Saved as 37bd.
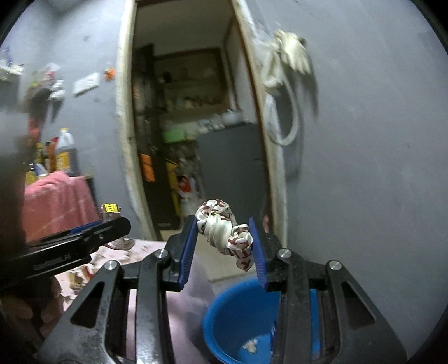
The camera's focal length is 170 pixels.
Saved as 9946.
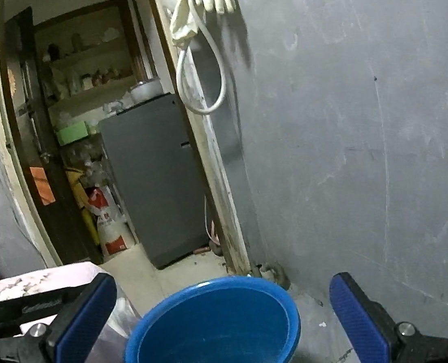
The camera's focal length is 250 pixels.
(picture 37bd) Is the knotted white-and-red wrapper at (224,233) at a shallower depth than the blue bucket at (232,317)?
Yes.

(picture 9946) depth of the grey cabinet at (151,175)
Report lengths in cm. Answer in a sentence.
The z-distance from the camera to the grey cabinet at (151,175) is 120.0 cm.

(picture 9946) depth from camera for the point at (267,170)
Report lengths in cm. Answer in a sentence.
Relative to the camera, the point at (267,170) sits at a depth of 83.9 cm.

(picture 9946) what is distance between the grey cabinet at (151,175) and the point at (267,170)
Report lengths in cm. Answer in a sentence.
The distance separating the grey cabinet at (151,175) and the point at (267,170) is roughly 61.8 cm.

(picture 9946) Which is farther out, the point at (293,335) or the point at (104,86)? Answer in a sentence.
As for the point at (293,335) and the point at (104,86), the farther away is the point at (104,86).

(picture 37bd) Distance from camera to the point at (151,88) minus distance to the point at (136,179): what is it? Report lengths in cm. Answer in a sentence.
The camera's distance to the point at (151,88) is greater than its distance to the point at (136,179) by 67.3 cm.

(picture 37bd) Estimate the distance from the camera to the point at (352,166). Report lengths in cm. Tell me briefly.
The point at (352,166) is at a depth of 46.0 cm.

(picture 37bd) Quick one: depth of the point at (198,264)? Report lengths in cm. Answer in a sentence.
Relative to the camera, the point at (198,264) sits at a depth of 42.8 cm.

